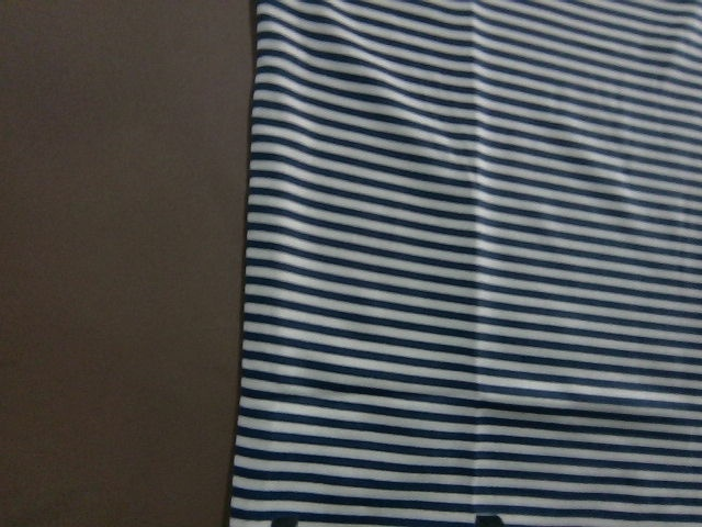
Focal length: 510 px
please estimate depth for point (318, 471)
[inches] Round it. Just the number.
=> 7
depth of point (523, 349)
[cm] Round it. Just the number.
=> 19
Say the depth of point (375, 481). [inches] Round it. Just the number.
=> 7
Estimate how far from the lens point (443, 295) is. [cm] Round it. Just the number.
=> 19
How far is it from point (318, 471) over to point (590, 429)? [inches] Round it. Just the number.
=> 4
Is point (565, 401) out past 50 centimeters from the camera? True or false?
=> False
